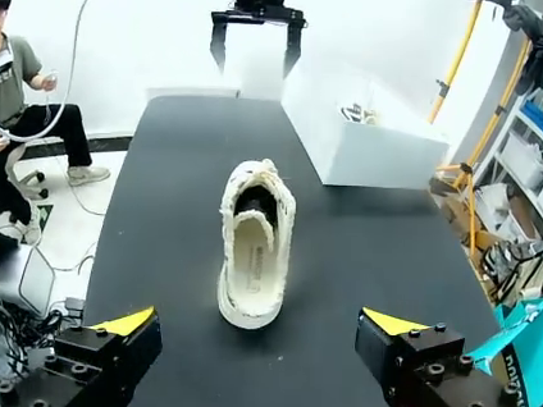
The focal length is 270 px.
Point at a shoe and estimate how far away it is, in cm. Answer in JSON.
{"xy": [258, 242], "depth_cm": 31.9}
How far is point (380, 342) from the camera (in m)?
0.076
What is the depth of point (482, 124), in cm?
153.3
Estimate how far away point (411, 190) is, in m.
0.566
